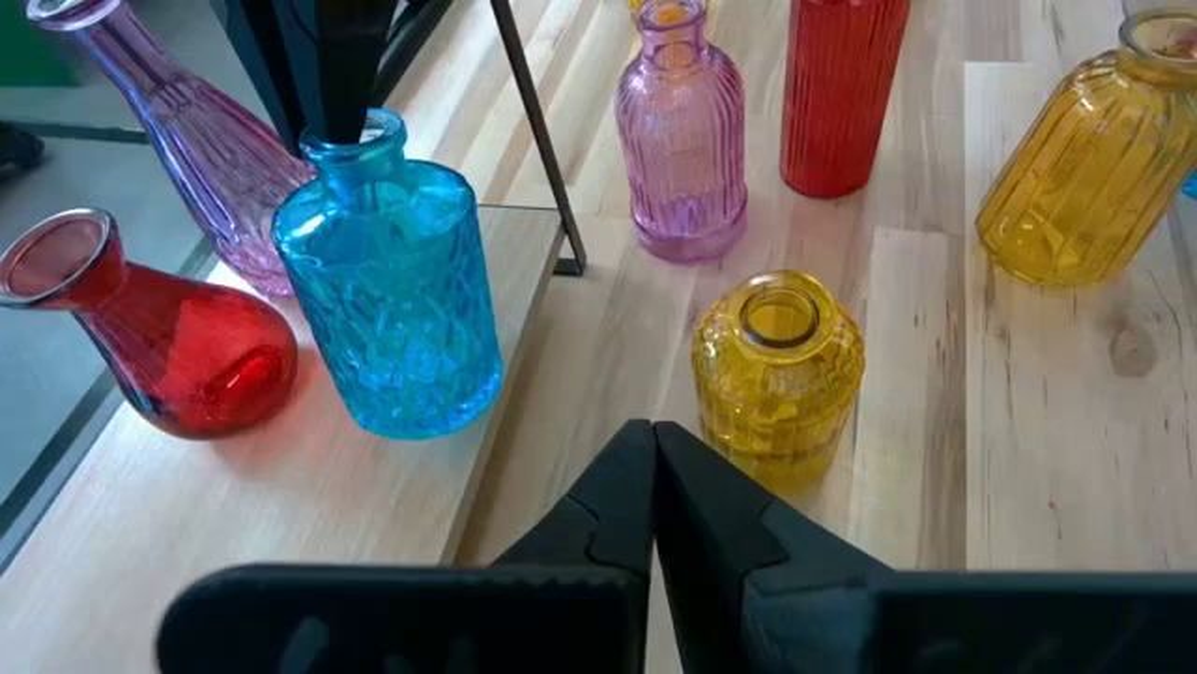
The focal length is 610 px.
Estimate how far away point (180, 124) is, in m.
0.246
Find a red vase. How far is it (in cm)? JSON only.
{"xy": [161, 347], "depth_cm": 23.2}
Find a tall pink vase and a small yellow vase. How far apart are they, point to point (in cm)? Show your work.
Tall pink vase: at (178, 122), depth: about 24.6 cm
Small yellow vase: at (777, 375), depth: about 19.5 cm
Gap in the image plane: about 25.1 cm
Depth gap = 24.6 - 19.5 = 5.1 cm
Total distance = sqrt(gap in the image plane^2 + depth gap^2) = sqrt(25.1^2 + 5.1^2) = 25.6 cm
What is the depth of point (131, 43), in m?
0.223
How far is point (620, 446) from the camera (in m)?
0.092
